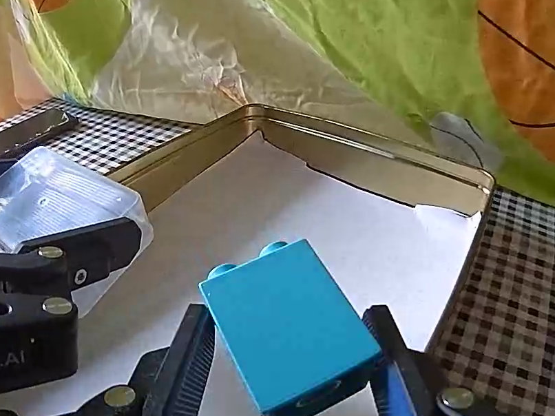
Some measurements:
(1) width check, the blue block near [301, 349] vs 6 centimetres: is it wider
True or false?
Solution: false
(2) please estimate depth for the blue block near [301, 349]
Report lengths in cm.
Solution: I'd say 9.3 centimetres.
